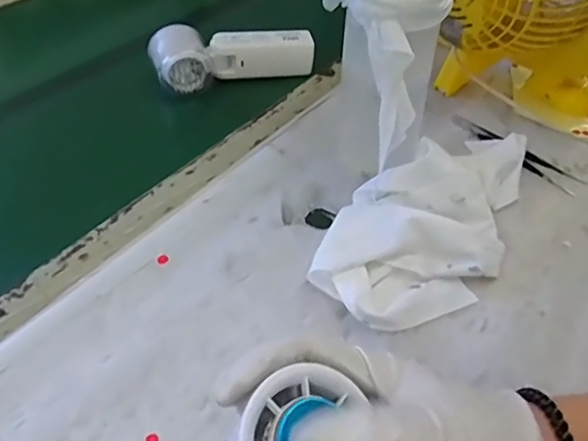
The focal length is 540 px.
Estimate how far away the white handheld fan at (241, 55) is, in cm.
56.9
